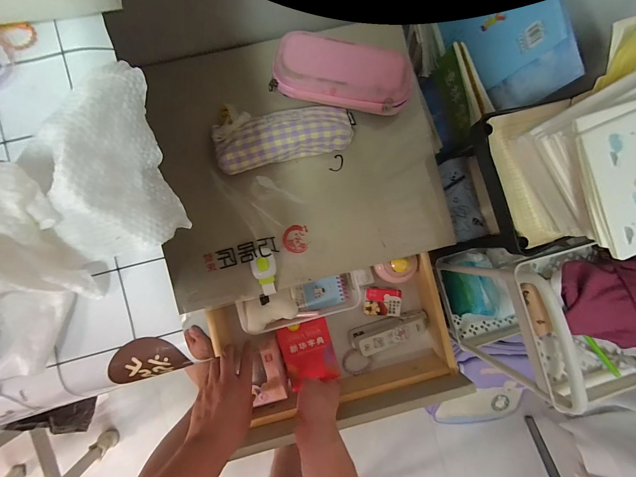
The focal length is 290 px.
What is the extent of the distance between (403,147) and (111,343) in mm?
460

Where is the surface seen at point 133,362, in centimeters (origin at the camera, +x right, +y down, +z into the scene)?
(-11.7, 7.8, 18.3)

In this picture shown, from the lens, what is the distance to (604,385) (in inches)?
16.67

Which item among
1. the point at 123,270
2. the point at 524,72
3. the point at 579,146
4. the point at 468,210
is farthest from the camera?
the point at 468,210

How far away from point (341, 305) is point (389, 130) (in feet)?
1.07

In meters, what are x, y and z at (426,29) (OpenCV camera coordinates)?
(0.223, -0.428, 0.591)

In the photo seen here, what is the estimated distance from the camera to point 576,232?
14.11 inches

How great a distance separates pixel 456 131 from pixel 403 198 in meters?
0.27

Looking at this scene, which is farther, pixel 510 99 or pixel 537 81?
pixel 510 99

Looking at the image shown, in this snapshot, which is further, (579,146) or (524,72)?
(524,72)

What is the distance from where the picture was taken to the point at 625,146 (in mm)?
285

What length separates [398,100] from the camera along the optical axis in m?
0.45

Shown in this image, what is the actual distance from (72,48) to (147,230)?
13.4cm

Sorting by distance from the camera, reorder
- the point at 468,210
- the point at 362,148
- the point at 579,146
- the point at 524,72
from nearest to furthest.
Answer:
1. the point at 579,146
2. the point at 362,148
3. the point at 524,72
4. the point at 468,210

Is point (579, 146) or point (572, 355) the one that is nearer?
point (579, 146)

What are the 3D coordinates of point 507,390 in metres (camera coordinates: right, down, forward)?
(0.558, 0.447, 0.849)

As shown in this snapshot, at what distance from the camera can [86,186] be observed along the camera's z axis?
0.526 ft

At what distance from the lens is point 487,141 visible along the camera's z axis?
0.41 metres

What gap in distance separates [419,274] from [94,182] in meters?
0.54

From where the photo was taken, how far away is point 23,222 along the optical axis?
6.13 inches

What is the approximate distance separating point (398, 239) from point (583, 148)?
0.850 ft

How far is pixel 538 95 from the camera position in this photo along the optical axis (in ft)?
1.69

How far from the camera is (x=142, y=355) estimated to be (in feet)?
0.61
